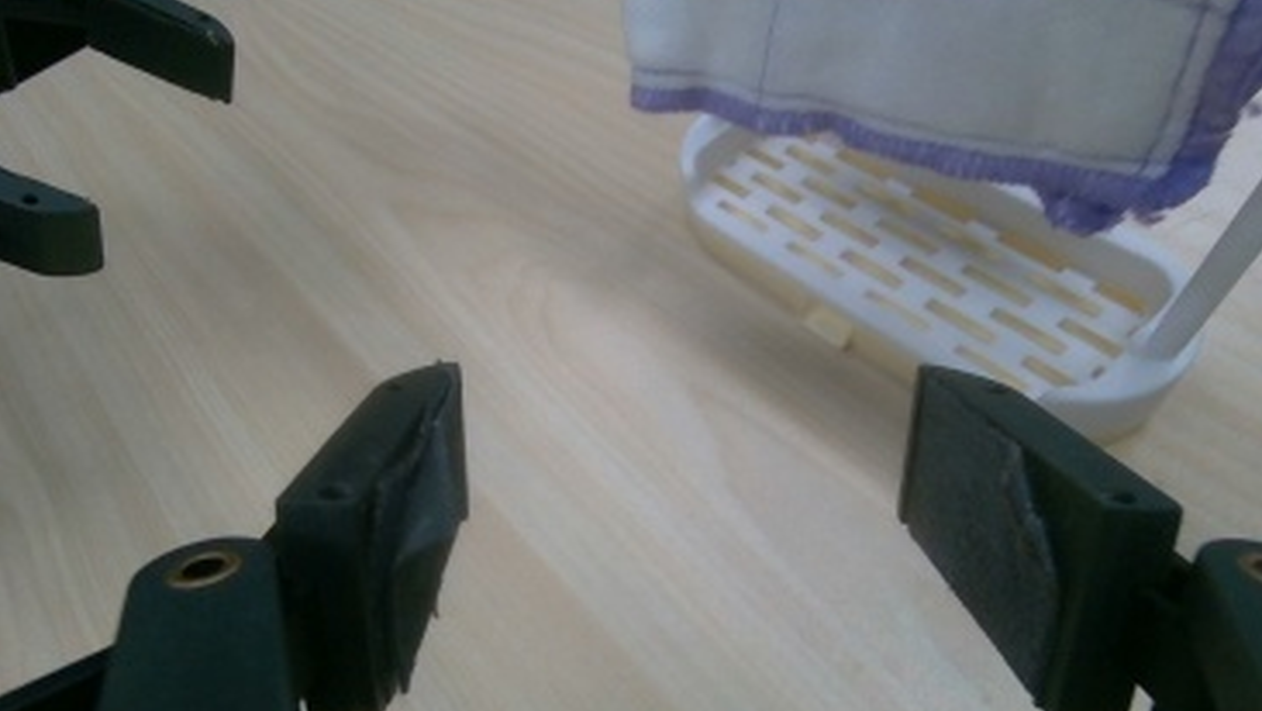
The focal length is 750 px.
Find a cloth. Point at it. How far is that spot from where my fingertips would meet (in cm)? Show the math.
Where the fingertips would meet: at (675, 406), depth: about 11.2 cm
Cloth: at (1056, 70), depth: about 13.6 cm
Ahead = object depth - fingertip depth = 13.6 - 11.2 = 2.4 cm
Right of the fingertips: about 7.2 cm
Down from the fingertips: about -6.0 cm
Distance = sqrt(ahead^2 + right^2 + down^2) = sqrt(2.4^2 + 7.2^2 + (-6.0)^2) = 9.7 cm
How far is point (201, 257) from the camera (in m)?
0.316
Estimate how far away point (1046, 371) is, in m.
0.205
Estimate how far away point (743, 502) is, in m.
0.213
